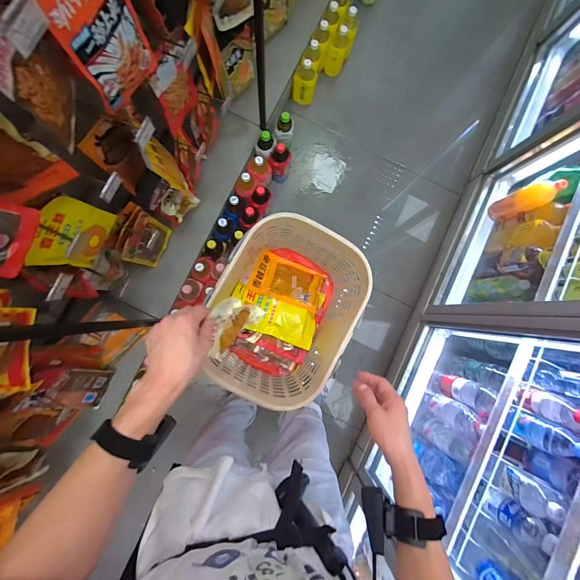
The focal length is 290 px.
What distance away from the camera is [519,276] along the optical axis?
1.002 metres

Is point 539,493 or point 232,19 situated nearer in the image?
point 539,493

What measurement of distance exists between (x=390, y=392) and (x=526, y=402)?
1.871 ft

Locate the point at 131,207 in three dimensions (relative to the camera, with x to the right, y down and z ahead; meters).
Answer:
(-0.501, -0.261, 0.922)

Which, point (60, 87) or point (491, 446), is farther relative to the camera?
point (491, 446)

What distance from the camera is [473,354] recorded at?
1077 mm

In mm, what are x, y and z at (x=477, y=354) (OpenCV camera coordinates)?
(680, 236, 1063)

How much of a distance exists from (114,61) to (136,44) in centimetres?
6.3

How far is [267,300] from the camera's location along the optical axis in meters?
0.795

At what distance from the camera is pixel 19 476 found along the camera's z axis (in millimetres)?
761

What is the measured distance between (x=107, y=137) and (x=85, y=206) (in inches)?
7.08

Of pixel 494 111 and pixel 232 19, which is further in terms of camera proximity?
pixel 494 111

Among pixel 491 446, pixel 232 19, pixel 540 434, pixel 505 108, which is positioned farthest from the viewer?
pixel 505 108

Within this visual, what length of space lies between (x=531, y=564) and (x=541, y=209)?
1.040 meters

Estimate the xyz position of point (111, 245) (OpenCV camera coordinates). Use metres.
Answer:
(-0.575, -0.142, 0.940)

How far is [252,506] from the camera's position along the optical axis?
17.58 inches

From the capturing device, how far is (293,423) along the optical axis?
1009mm

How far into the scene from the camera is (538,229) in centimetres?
99.9

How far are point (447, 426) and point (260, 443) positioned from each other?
72.0cm

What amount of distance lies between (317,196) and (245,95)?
501 mm

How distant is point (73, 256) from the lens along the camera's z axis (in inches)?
24.11

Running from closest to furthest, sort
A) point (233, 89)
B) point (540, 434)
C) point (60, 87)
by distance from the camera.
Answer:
point (60, 87), point (540, 434), point (233, 89)

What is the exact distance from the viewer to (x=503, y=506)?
69.8 centimetres
